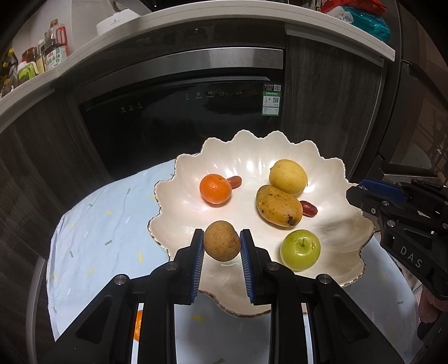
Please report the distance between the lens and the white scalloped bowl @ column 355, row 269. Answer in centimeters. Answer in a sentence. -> The range from the camera to the white scalloped bowl @ column 355, row 269 is 12.0cm.
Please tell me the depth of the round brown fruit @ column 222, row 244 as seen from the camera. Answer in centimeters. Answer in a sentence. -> Relative to the camera, the round brown fruit @ column 222, row 244 sits at a depth of 10.3cm.
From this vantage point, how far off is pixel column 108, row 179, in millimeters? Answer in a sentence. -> Seen from the camera, pixel column 108, row 179 lies at a depth of 564mm.
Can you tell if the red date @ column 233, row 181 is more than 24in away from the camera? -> no
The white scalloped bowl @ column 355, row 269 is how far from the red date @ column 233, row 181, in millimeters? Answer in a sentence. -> From the red date @ column 233, row 181 to the white scalloped bowl @ column 355, row 269 it is 214mm.
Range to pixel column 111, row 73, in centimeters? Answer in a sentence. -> The camera is separated from pixel column 111, row 73 by 29.2cm.
